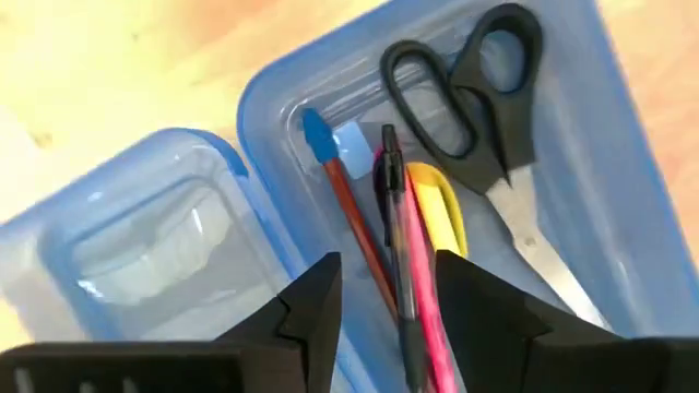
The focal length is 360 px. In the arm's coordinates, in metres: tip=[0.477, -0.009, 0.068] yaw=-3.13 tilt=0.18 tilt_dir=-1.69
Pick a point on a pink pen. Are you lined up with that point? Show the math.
Pink pen: at (424, 281)
Going straight down, the gripper lands at: (371, 220)
Error right in the image ≈ 0.024 m
Error up in the image ≈ -0.025 m
Image right, in the arm's axes = (cos(yaw), sin(yaw)) = (cos(-3.13), sin(-3.13)) = (-1.000, -0.012)
Image up, in the arm's axes = (-sin(yaw), cos(yaw)) = (0.012, -1.000)
Move = error right × image right + error up × image up = 0.024 × (-1.000, -0.012) + (-0.025) × (0.012, -1.000) = (-0.024, 0.025) m
Goal = tip + move = (0.477, -0.009) + (-0.024, 0.025) = (0.453, 0.016) m
Distance to move = √((-0.024)² + 0.025²) = 0.035 m
Lined up (within 0.02 m)? 0.035 ≥ 0.02, so no
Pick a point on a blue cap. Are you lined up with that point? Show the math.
Blue cap: at (319, 134)
Going straight down, the gripper lands at: (371, 220)
Error right in the image ≈ -0.024 m
Error up in the image ≈ 0.040 m
Image right, in the arm's axes = (cos(yaw), sin(yaw)) = (cos(-3.13), sin(-3.13)) = (-1.000, -0.012)
Image up, in the arm's axes = (-sin(yaw), cos(yaw)) = (0.012, -1.000)
Move = error right × image right + error up × image up = -0.024 × (-1.000, -0.012) + 0.040 × (0.012, -1.000) = (0.024, -0.040) m
Goal = tip + move = (0.477, -0.009) + (0.024, -0.040) = (0.501, -0.049) m
Distance to move = √(0.024² + (-0.040)²) = 0.047 m
Lined up (within 0.02 m)? 0.047 ≥ 0.02, so no
